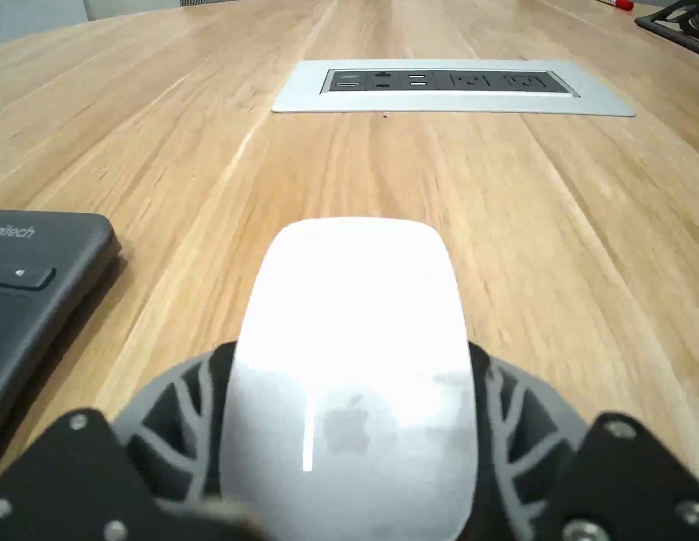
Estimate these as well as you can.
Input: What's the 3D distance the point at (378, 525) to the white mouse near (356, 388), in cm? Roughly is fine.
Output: My estimate is 3 centimetres.
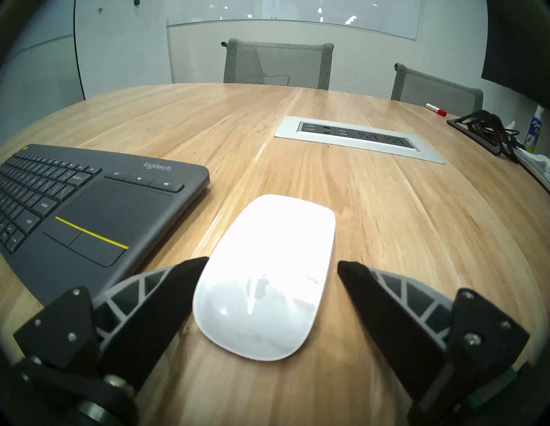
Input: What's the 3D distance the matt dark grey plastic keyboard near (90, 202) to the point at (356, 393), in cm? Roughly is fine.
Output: My estimate is 19 centimetres.
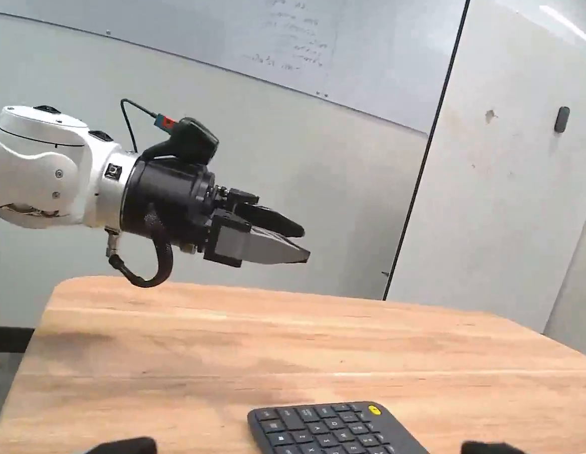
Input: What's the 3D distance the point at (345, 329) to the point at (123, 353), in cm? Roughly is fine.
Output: My estimate is 35 centimetres.
